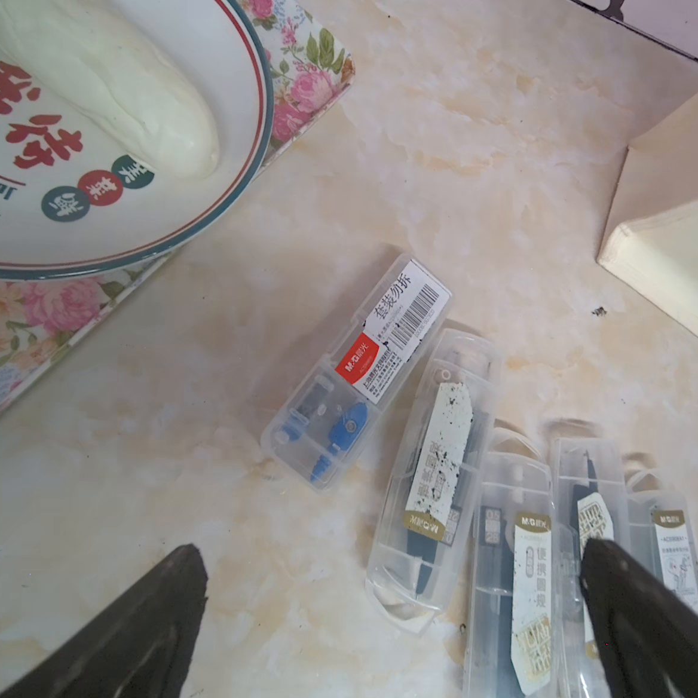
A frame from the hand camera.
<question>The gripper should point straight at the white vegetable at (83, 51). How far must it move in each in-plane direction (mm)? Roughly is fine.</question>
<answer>Go 123 mm left and 114 mm up.</answer>
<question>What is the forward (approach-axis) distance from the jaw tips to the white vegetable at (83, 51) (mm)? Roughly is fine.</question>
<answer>That'd be 131 mm.</answer>
